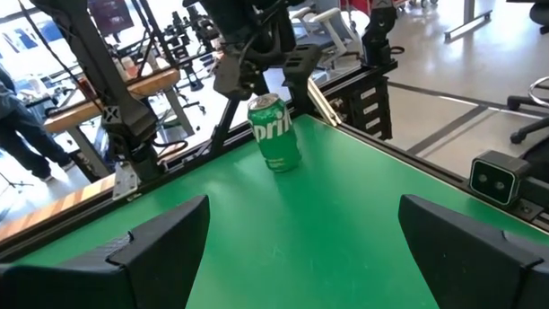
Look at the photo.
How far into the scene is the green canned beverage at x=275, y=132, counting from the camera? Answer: 0.481 m
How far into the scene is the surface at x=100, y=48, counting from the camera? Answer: 0.476 m
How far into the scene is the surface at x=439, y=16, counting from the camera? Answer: 3.867 m
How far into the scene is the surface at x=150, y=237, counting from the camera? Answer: 0.071 m
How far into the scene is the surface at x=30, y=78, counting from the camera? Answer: 3.058 m
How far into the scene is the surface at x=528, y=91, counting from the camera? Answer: 1.797 m
